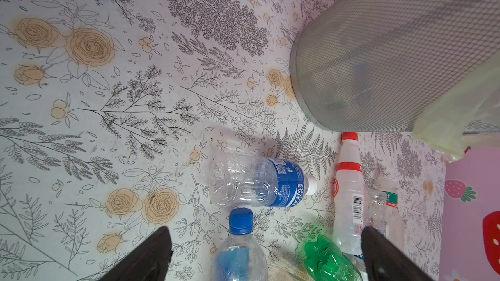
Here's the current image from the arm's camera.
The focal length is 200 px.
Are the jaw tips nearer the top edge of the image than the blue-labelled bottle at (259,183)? no
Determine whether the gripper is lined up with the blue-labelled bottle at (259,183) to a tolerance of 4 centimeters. no
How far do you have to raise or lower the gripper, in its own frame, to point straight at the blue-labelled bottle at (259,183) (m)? 0.081 meters down
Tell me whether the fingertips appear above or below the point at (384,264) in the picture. above
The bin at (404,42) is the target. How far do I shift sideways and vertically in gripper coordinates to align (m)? 0.139 meters right, then 0.070 meters up
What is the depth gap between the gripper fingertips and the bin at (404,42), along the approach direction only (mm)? 146 millimeters
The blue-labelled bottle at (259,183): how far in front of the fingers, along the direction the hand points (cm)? 12.5 centimeters
